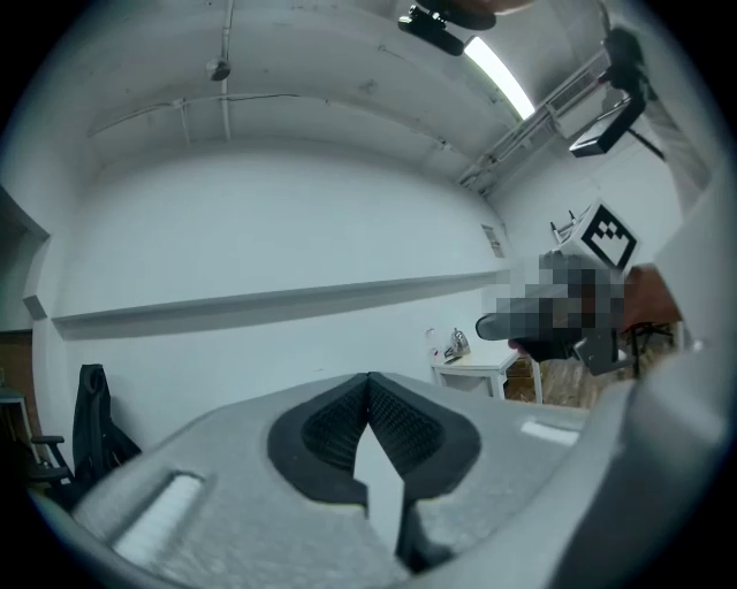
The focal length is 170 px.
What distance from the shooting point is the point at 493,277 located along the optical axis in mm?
2135

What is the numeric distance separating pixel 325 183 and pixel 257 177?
0.54 m

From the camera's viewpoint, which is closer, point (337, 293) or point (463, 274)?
point (337, 293)

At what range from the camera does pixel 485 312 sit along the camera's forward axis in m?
1.82

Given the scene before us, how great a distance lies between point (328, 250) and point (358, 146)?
1437 millimetres

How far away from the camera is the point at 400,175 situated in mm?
1721

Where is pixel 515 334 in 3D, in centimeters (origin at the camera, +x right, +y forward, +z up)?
(14.2, 13.6, -4.0)

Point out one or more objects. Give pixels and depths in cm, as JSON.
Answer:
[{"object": "white wall", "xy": [289, 230], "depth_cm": 103.9}]

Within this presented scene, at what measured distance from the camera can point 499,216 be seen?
255.6 centimetres

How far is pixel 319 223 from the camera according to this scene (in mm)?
1140

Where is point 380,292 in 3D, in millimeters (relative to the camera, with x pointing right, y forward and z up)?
(93, 1337, -2)

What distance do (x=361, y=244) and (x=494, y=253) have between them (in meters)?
2.02

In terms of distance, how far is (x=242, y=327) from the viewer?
895 mm

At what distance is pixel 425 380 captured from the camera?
1256 mm

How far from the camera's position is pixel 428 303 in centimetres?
150.2

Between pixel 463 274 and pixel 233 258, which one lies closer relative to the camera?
pixel 233 258

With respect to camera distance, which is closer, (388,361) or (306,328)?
(306,328)

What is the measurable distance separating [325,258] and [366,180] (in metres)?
0.97
